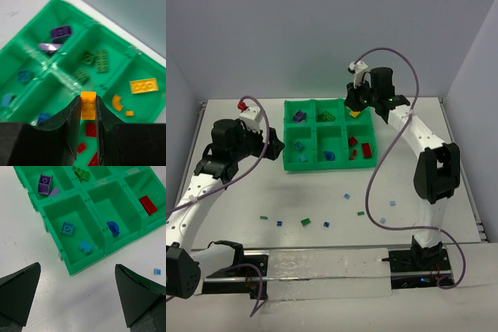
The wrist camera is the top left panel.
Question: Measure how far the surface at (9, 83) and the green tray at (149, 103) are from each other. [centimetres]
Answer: About 37.8 cm.

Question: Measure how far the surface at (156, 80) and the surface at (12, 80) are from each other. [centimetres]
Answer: About 39.3 cm.

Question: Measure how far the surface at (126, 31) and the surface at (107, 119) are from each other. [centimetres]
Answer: About 37.3 cm.

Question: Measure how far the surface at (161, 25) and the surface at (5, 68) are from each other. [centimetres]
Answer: About 39.3 cm.

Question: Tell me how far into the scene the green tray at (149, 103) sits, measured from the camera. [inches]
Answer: About 13.1 in.

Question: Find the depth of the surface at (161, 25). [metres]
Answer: About 0.288 m.

